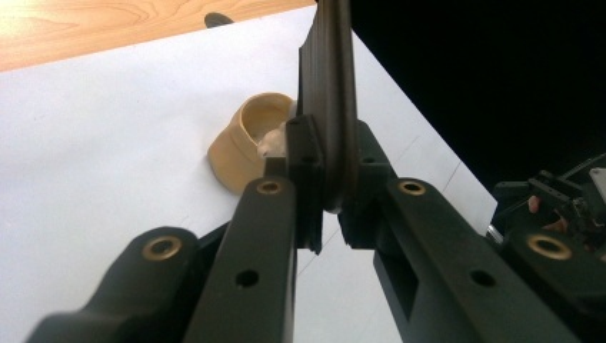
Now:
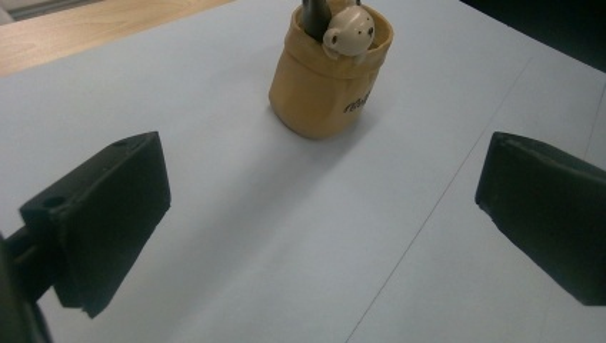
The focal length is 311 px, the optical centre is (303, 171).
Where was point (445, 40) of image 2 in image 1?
[361, 109]
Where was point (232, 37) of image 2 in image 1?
[185, 76]
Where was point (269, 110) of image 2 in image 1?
[205, 161]
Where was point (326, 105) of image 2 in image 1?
[251, 178]
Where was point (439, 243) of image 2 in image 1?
[307, 286]
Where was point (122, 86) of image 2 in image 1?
[75, 115]
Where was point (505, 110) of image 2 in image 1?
hidden
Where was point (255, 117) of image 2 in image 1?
[193, 165]
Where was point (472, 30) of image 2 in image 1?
[384, 103]
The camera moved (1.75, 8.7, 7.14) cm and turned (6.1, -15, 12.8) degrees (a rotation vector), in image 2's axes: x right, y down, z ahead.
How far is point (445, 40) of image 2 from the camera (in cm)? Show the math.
Match in image 1: (361, 109)
Lens distortion: small
With the camera's turn undone = (361, 109) rotated by (-6.1, 15, -12.8) degrees = (436, 118)
Parallax in y = 118 − 40 = 78 px
Pixels from centre = 118 − 171 = -53 px
Depth = (focal length × move down − pixels from centre × move ahead) / parallax = (311 × 8.7 − (-53) × 7.14) / 78 = (2705.7 − (-378.42)) / 78 = 3084.12 / 78 = 39.5 cm
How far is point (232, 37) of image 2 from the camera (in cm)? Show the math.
Match in image 1: (185, 76)
Lens distortion: small
With the camera's turn undone = (185, 76) rotated by (-6.1, 15, -12.8) degrees = (260, 133)
Parallax in y = 133 − 37 = 96 px
Pixels from centre = 133 − 171 = -38 px
Depth = (focal length × move down − pixels from centre × move ahead) / parallax = (311 × 8.7 − (-38) × 7.14) / 96 = (2705.7 − (-271.32)) / 96 = 2977.02 / 96 = 31.0 cm
